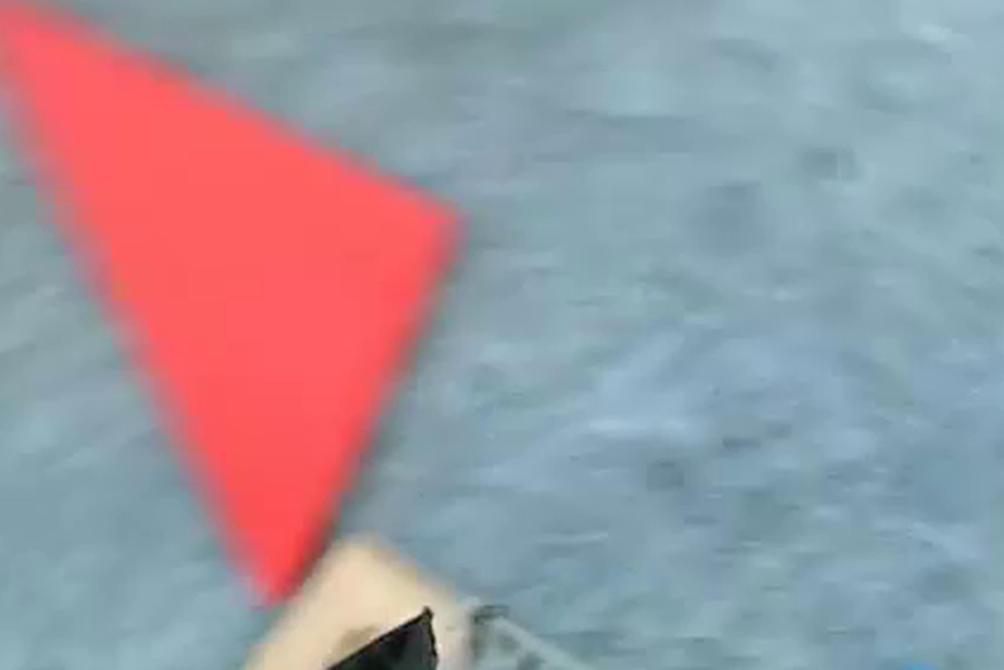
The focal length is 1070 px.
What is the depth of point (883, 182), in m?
0.154
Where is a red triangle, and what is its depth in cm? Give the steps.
Position in the image: (268, 270)
Edge pixels: (109, 301), (360, 169)
Span in pixels = sqrt((360 - 109)**2 + (301 - 169)**2) = 284 px
True span ~ 4.5 cm
Distance = focal length * true span / span in pixels = 1070 * 4.5 / 284 = 17.0 cm
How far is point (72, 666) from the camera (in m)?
0.191
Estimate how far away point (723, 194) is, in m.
0.156
